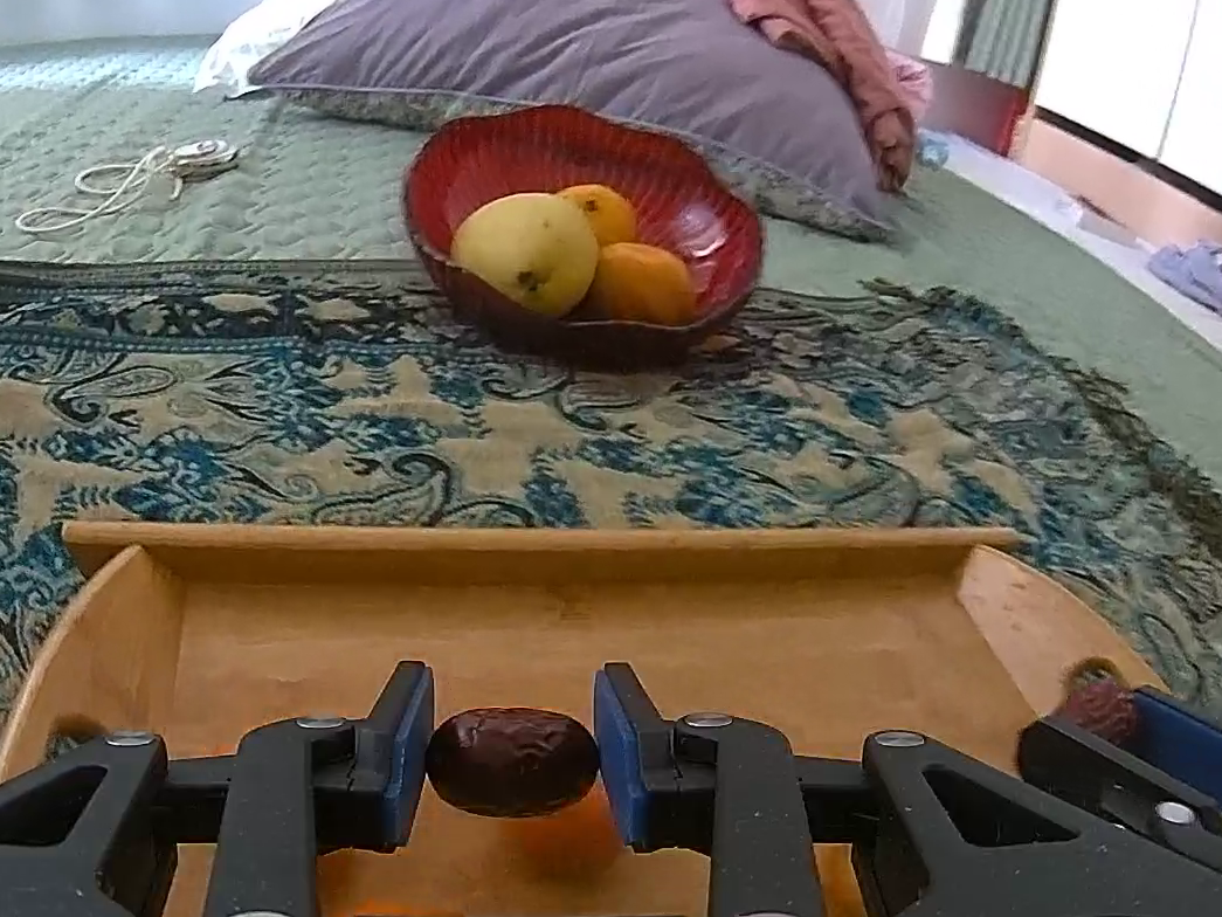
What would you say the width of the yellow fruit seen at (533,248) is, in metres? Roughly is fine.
Around 0.07 metres, I'd say.

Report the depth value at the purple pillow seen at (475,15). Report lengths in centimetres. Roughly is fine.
81 centimetres from the camera.

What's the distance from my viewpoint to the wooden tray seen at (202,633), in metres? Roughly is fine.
About 0.26 metres from the camera.

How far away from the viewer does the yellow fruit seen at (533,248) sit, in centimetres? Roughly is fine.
Looks like 43 centimetres.

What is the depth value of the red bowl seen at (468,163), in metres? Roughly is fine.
0.52 metres, roughly.

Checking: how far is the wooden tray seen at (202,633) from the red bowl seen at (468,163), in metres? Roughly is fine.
Roughly 0.36 metres in a straight line.

